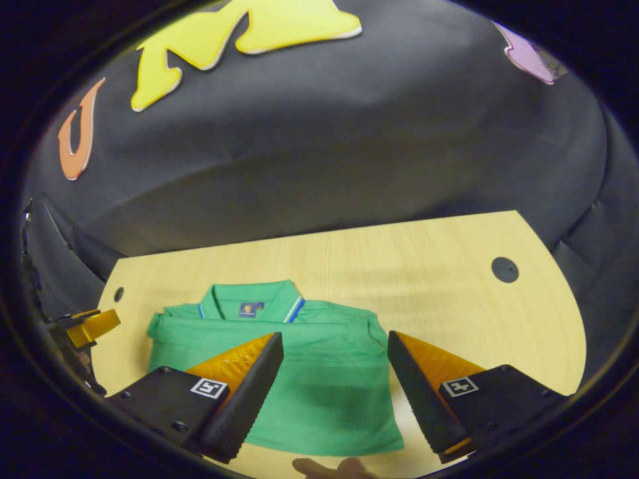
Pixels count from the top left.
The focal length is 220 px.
1. Is the separation between the striped collar seen at (252, 296) and the camera under 0.5 m?
[A] No
[B] Yes
[B]
2. Is the separation between the spot at pixel (337, 248) and the camera under 0.8 m?
[A] Yes
[B] No
[A]
3. Is the separation between the spot at pixel (452, 215) and the camera under 0.6 m?
[A] No
[B] Yes
[B]
4. Is the separation between the spot at pixel (178, 261) and the camera under 0.24 m?
[A] No
[B] Yes
[A]
